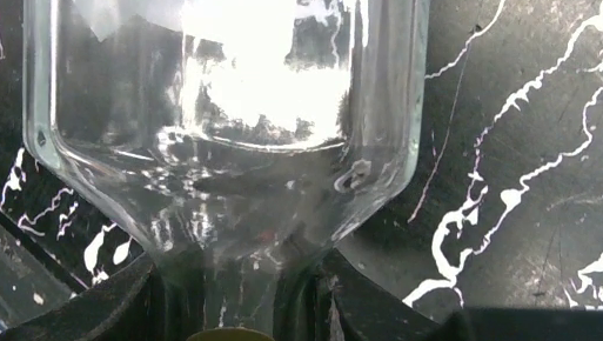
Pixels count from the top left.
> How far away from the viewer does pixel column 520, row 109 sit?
7.5 inches
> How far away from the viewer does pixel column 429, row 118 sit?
7.9 inches
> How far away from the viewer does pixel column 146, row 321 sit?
3.6 inches
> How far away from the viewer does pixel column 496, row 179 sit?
7.8 inches
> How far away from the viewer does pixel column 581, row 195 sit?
7.5 inches
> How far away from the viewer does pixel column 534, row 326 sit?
1.4 inches
